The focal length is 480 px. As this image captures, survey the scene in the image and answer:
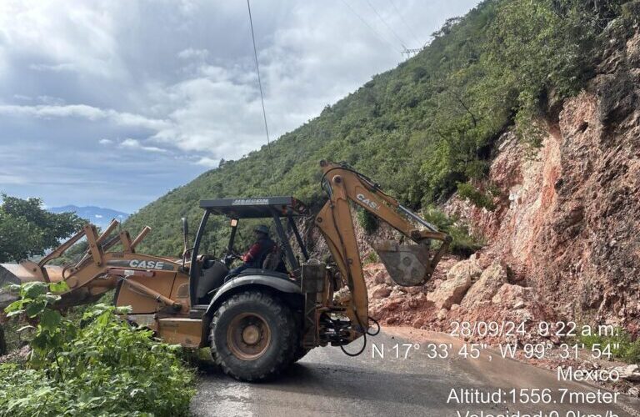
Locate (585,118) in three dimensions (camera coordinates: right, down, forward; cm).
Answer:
(562, -191, 1009)

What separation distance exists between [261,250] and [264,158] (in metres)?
48.8

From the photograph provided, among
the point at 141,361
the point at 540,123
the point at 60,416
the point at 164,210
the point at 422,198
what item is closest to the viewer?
the point at 60,416

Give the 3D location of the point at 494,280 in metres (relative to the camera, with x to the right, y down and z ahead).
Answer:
(3.87, 1.60, 10.59)

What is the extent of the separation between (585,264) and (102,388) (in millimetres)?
8694

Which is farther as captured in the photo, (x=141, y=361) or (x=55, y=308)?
(x=55, y=308)

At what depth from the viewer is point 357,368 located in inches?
292

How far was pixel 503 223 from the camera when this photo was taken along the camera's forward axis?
45.6ft

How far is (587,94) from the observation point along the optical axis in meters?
10.1

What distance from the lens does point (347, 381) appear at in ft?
21.5

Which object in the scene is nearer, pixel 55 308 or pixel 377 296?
pixel 55 308

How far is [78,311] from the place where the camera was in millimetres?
10000

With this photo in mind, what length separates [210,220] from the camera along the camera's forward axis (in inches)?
292

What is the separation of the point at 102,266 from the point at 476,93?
15.0 metres

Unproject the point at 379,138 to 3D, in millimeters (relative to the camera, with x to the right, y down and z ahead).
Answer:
(4138, -4832, 33125)

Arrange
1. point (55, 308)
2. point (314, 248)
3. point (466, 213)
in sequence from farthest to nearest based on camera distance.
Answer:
point (466, 213) > point (314, 248) > point (55, 308)

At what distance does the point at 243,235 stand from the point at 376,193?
2409mm

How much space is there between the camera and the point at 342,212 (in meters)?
6.78

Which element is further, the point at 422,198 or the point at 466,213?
the point at 422,198

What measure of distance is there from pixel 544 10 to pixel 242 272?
9411mm

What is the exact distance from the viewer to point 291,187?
32188mm

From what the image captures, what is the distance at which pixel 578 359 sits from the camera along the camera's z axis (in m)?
7.69

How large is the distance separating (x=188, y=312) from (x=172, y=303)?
351 mm
